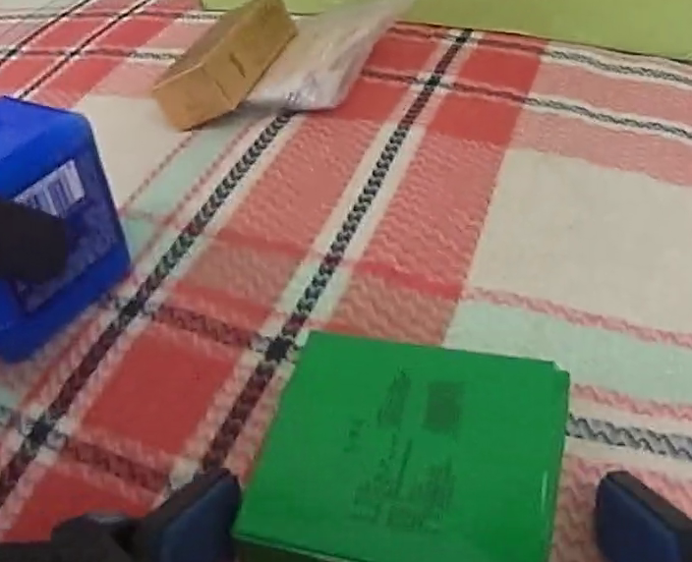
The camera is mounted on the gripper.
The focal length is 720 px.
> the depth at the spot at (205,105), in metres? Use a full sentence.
The depth of the spot at (205,105) is 0.289m.
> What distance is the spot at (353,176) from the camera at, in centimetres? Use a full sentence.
Looking through the camera, the spot at (353,176) is about 26.4cm away.
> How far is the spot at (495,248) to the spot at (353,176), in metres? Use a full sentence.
The vector from the spot at (495,248) to the spot at (353,176) has a length of 0.062m.
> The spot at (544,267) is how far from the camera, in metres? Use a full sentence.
The depth of the spot at (544,267) is 0.223m.
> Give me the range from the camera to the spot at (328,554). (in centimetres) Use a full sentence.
The range from the camera to the spot at (328,554) is 13.4cm.
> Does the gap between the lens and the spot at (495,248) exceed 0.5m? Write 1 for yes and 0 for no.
0
